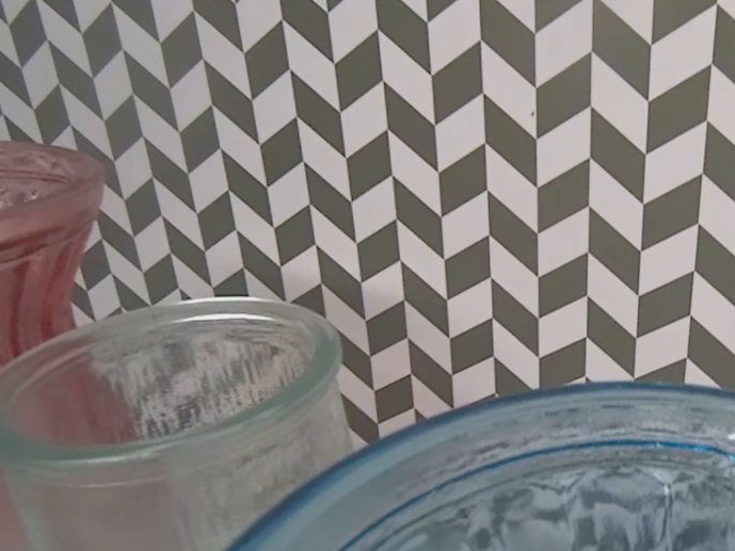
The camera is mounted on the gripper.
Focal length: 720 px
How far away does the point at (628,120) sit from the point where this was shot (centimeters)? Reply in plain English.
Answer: From the viewpoint of this photo, the point at (628,120) is 29.1 cm away.
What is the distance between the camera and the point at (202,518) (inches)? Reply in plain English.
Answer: The distance between the lens and the point at (202,518) is 5.9 in.
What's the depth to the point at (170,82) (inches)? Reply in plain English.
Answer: The distance between the lens and the point at (170,82) is 16.7 in.
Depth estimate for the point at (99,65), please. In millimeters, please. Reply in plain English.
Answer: From the lens, the point at (99,65) is about 446 mm away.
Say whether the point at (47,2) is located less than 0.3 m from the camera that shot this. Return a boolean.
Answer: false
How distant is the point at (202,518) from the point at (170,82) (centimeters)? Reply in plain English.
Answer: The Euclidean distance from the point at (170,82) to the point at (202,518) measures 31.2 cm.
